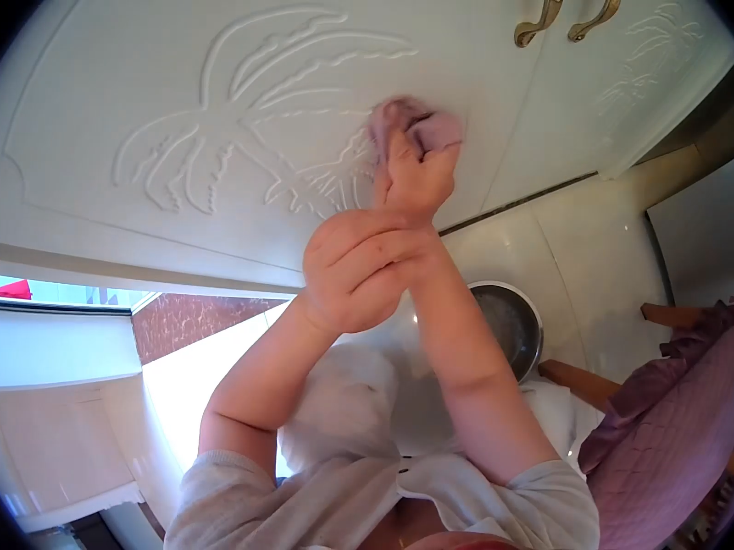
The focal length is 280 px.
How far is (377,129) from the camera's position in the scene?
0.613 ft

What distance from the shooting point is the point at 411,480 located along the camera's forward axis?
236mm

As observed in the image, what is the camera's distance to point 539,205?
631 mm

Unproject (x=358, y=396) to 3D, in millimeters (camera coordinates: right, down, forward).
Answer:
(-12, 170, 372)

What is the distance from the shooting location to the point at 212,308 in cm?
83.4

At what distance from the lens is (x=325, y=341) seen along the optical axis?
0.845ft

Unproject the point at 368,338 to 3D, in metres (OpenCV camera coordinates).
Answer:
(0.003, 0.132, 0.578)

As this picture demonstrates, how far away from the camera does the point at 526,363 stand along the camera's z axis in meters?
0.524

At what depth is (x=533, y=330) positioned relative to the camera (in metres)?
0.563

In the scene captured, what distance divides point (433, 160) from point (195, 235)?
251mm

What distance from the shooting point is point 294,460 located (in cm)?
33.6

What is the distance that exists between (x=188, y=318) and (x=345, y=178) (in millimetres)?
900

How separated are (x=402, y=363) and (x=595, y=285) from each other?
0.568 meters

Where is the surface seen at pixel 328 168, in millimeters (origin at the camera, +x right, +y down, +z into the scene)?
(-35, -96, 242)

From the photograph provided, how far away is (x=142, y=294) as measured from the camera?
0.973 m
